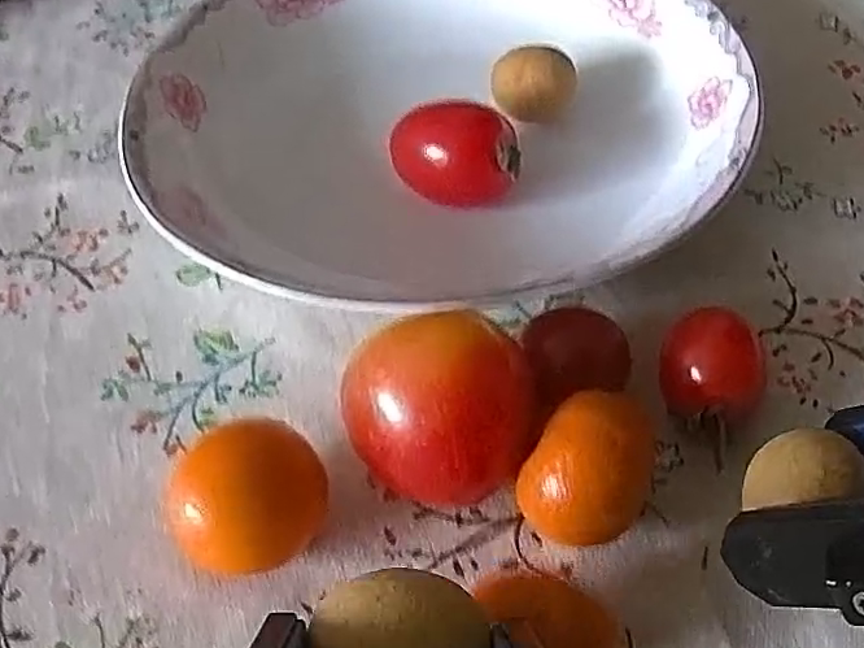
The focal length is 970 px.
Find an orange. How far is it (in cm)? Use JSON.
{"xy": [245, 499], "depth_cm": 19.7}
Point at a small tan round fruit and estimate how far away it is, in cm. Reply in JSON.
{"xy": [396, 644], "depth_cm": 14.4}
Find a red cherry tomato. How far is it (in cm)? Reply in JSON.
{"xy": [454, 152], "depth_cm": 24.6}
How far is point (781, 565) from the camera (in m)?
0.152
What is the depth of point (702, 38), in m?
0.270
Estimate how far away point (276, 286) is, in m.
0.218
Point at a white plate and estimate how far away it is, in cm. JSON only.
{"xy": [260, 117], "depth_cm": 29.2}
